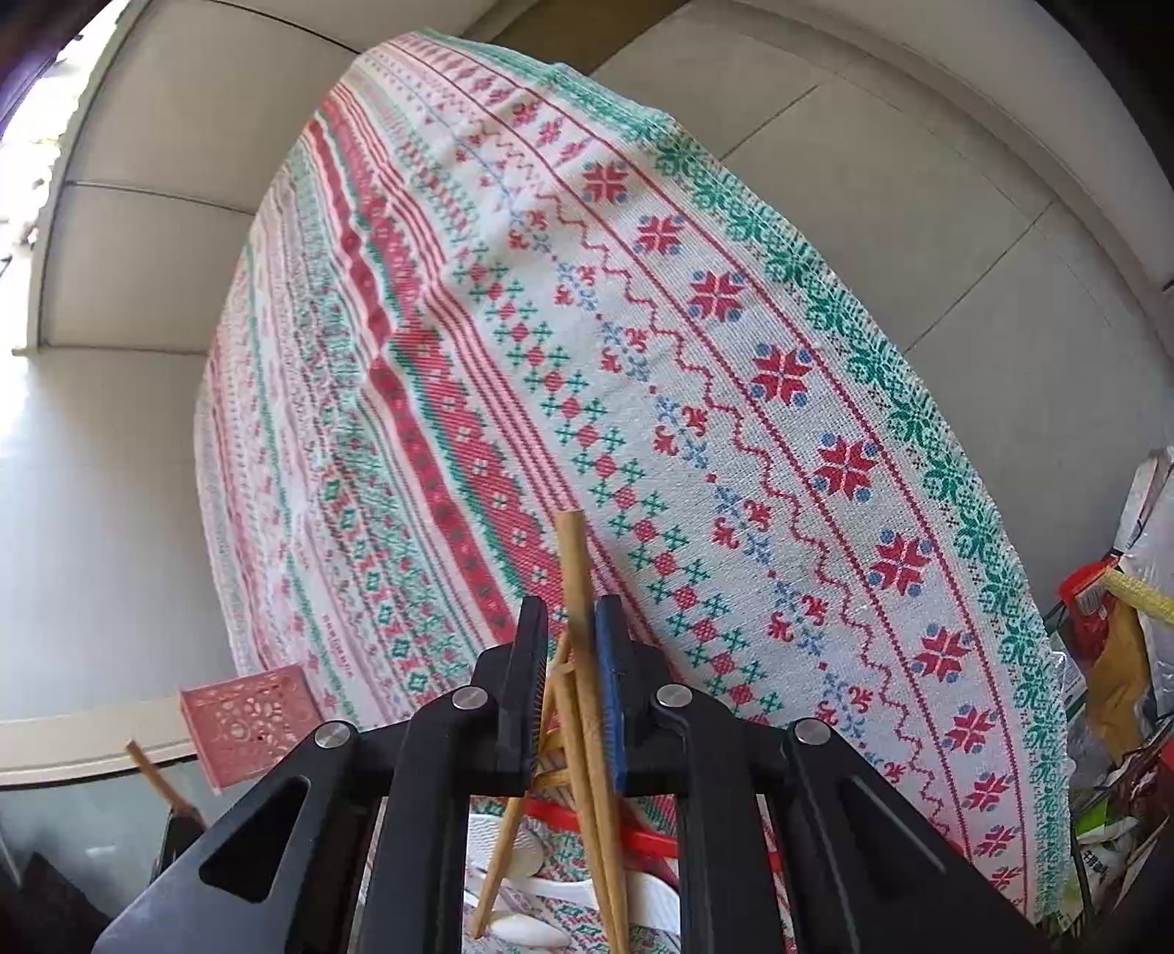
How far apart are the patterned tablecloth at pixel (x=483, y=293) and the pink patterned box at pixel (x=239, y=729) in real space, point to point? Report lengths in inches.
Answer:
11.9 inches
